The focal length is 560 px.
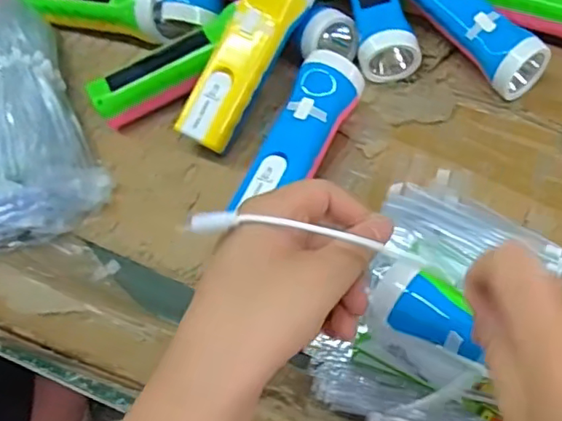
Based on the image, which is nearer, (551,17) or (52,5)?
(551,17)

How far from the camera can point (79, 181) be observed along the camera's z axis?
510mm

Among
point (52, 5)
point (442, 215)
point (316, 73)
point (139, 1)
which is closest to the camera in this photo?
point (442, 215)

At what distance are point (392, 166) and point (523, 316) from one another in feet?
0.94

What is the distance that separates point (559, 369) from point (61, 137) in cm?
46.2

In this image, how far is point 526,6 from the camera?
492 mm

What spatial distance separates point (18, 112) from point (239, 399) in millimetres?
423

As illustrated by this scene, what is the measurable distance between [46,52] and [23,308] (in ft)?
0.81

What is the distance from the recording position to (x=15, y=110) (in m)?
0.58

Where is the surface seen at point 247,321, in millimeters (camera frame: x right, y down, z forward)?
(-11, 45, 234)

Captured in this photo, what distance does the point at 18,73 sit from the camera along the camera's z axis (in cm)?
57.6

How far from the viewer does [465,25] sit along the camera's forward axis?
1.548 feet

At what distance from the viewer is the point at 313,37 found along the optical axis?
0.51m

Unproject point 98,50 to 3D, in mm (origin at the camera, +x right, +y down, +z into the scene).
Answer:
(-168, -155, 645)

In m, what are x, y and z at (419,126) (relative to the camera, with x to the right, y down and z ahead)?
(0.122, -0.073, 0.478)

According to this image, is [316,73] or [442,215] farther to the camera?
[316,73]

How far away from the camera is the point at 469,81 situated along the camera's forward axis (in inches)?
19.18

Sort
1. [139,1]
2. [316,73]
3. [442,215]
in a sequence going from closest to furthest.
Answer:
[442,215] < [316,73] < [139,1]

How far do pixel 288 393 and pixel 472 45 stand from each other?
319mm

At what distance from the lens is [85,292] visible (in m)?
0.46

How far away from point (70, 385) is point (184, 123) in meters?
0.21

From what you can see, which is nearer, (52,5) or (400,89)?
(400,89)

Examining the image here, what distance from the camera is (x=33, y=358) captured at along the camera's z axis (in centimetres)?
45.3
